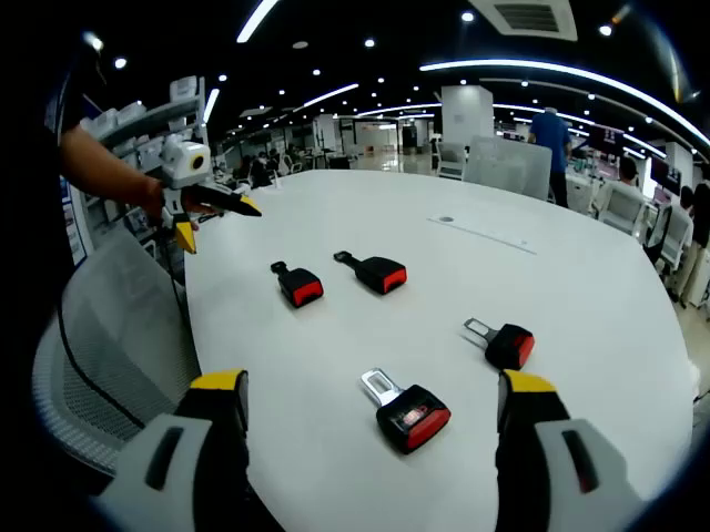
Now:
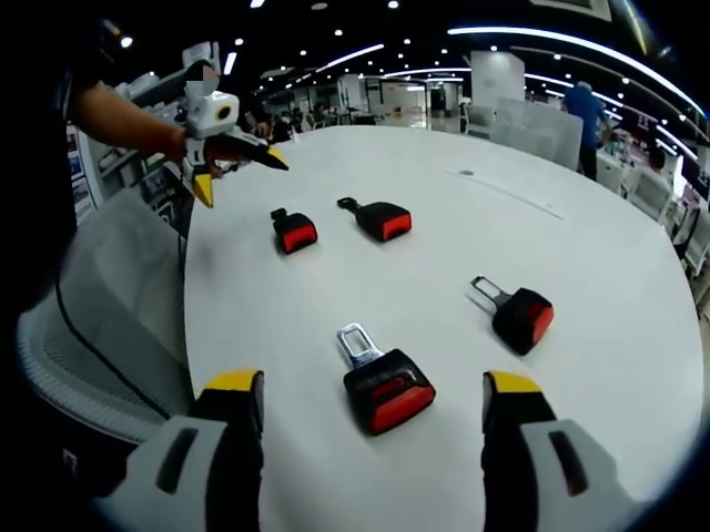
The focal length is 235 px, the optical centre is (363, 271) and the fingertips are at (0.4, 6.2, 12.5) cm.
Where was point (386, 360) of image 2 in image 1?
[408, 394]
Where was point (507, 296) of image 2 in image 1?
[495, 332]
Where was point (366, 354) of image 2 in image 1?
[390, 392]
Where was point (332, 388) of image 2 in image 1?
[364, 423]
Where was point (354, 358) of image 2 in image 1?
[380, 397]
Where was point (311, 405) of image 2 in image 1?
[348, 438]
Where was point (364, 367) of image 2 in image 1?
[391, 402]
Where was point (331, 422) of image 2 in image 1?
[367, 450]
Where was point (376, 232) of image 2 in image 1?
[376, 286]
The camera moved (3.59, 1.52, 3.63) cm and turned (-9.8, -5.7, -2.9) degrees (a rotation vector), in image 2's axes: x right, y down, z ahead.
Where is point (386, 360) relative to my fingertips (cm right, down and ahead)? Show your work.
In image 1: (408, 394)
Lens distortion: too large to triangulate
Estimated depth ≈ 14.2 cm
Right of the camera ≈ 1.5 cm
Down from the camera ≈ 5.7 cm
From the fingertips = (right, down, depth) − fingertips = (1.5, 5.7, 14.2) − (0.4, 6.2, 12.5) = (1.1, -0.5, 1.7) cm
Would the fingertips close on that exact spot? no
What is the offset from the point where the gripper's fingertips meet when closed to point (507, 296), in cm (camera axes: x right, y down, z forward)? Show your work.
In image 1: (495, 332)
Lens distortion: too large to triangulate
Estimated depth ≈ 18.8 cm
Right of the camera ≈ 13.4 cm
Down from the camera ≈ 2.3 cm
From the fingertips = (right, down, depth) − fingertips = (13.4, 2.3, 18.8) − (0.4, 6.2, 12.5) = (13.0, -3.9, 6.3) cm
Would the fingertips close on that exact spot? no
